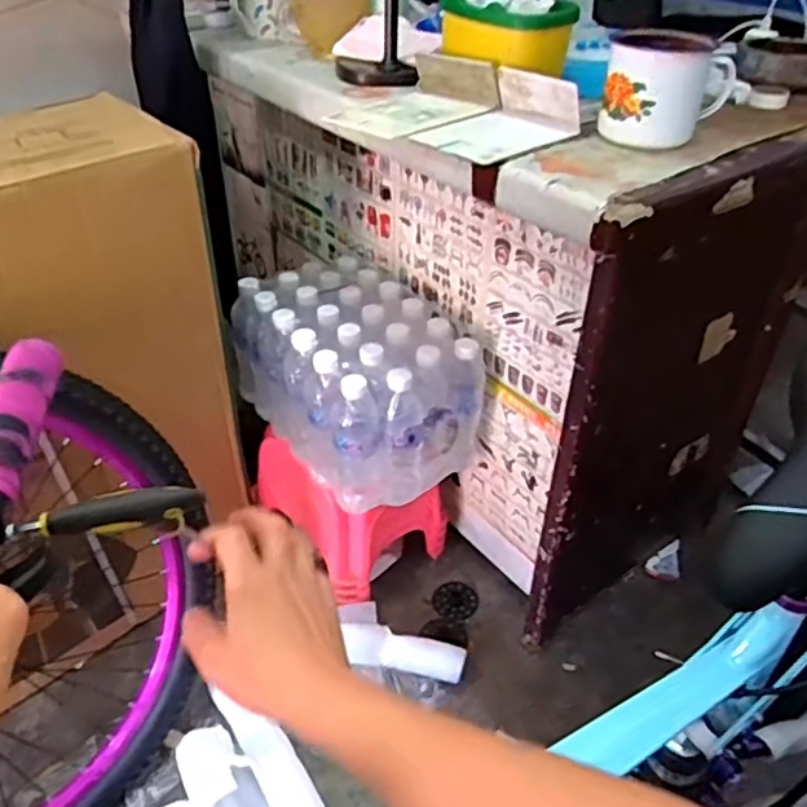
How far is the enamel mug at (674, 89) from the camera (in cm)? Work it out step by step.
Opposite edges: (603, 89), (732, 89)
Physical size ≈ 13.2 cm
Size in pixels = 732 − 603 = 129 px
Focal length ≈ 720 px
Distance from the camera = focal length × physical size ÷ size in pixels = 720 × 13.2 ÷ 129 = 73.7 cm
